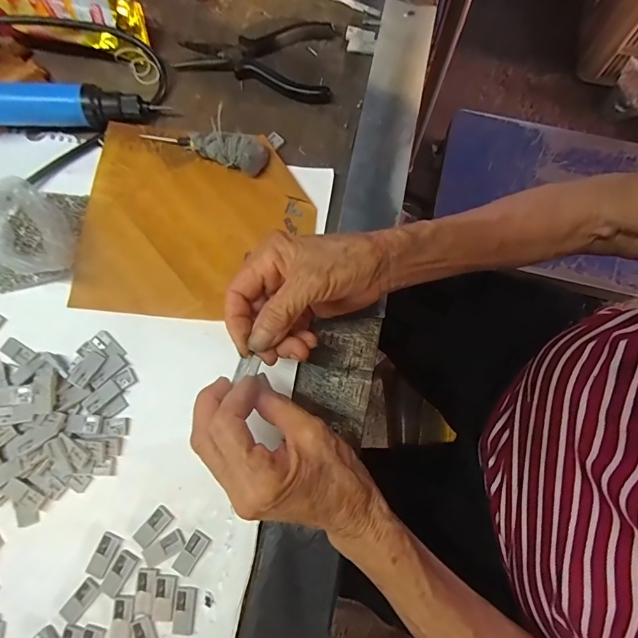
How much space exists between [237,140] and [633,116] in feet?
4.295

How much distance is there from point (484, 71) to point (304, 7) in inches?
40.09

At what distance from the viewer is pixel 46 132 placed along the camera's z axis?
0.383m

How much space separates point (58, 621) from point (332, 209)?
14.47 inches

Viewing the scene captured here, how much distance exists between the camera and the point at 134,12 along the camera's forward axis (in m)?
0.377

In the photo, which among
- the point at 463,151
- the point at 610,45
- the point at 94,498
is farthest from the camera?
the point at 610,45

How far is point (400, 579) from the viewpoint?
0.760ft

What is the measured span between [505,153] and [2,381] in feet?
3.572

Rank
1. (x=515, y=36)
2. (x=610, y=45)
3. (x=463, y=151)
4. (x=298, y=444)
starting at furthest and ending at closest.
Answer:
1. (x=515, y=36)
2. (x=610, y=45)
3. (x=463, y=151)
4. (x=298, y=444)

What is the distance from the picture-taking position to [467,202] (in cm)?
98.1

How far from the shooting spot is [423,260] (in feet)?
0.921

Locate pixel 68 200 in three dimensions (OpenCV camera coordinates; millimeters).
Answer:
(-216, -101, 351)

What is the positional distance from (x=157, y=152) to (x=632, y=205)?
38.5 centimetres

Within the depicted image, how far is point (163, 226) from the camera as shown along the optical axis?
354 millimetres

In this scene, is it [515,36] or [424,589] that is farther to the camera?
[515,36]

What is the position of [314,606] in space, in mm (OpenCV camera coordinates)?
(-3, 195, 270)

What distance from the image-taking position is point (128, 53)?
0.397m

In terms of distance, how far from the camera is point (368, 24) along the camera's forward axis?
1.383 feet

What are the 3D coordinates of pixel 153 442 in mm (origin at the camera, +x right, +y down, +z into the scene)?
(-126, 94, 307)

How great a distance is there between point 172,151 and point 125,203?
0.065 meters

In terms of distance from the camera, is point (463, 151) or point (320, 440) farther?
point (463, 151)

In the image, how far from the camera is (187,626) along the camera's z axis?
0.886 feet

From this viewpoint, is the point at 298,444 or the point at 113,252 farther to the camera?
the point at 113,252
